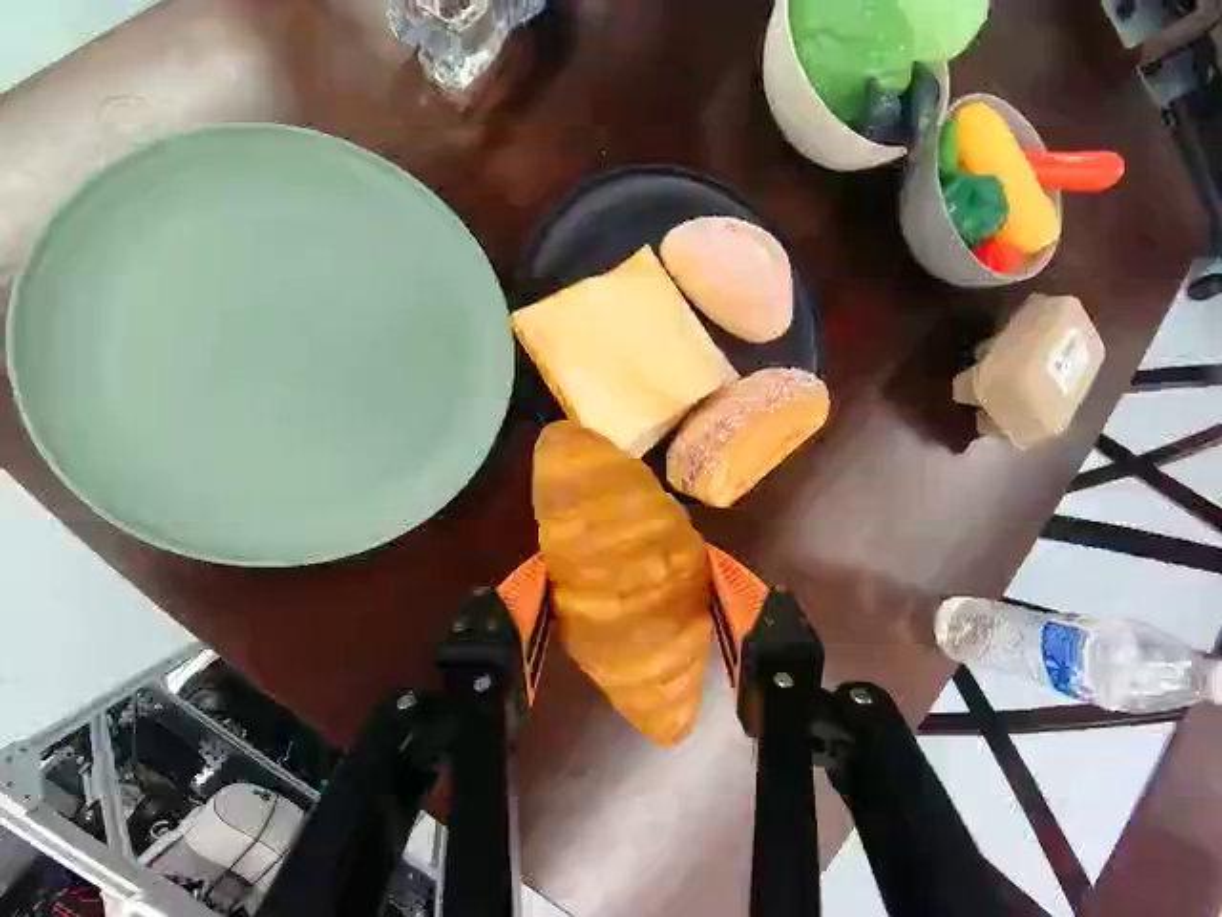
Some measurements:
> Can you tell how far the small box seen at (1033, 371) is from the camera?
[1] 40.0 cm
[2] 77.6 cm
1
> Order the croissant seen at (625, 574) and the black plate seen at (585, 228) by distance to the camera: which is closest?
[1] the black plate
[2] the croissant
2
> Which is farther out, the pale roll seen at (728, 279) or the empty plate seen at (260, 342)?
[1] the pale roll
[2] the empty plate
1
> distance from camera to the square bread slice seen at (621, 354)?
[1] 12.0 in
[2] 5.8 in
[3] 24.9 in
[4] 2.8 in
1
